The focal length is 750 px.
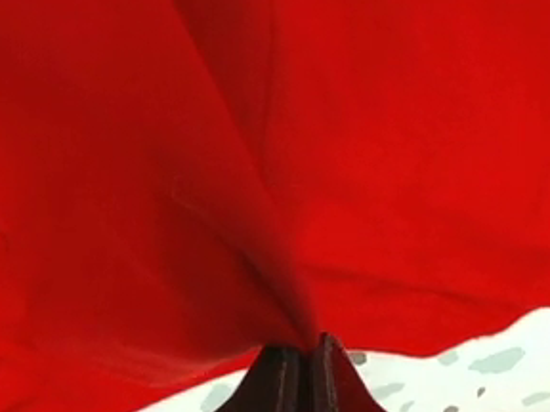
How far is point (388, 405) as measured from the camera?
11.03 inches

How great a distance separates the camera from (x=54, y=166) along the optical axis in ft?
0.614

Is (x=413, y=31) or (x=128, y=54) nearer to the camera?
(x=128, y=54)

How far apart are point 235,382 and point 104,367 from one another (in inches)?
2.20

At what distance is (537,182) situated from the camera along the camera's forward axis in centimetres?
22.1

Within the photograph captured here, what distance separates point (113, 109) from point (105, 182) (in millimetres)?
19

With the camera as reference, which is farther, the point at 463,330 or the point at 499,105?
the point at 463,330

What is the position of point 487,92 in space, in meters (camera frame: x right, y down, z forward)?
(0.058, -0.031, 0.203)

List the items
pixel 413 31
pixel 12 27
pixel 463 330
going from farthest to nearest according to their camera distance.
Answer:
pixel 463 330, pixel 413 31, pixel 12 27

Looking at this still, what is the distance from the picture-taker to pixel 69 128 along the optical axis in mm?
181

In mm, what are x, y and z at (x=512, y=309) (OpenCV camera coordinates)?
(80, 35, 246)

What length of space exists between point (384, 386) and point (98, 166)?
14.3cm

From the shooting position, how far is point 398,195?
212 mm

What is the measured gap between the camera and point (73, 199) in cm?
19.0

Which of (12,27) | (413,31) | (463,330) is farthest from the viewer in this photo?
(463,330)

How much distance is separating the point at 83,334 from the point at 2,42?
8.1cm

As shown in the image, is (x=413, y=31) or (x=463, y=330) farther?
(x=463, y=330)

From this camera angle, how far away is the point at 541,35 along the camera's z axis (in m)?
0.198

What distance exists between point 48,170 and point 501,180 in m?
0.125

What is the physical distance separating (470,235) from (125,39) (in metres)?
0.116

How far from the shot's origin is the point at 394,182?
0.210 meters

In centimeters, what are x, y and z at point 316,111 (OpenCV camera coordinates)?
(1.1, -2.4, 19.6)

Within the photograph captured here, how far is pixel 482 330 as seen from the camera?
0.825 ft
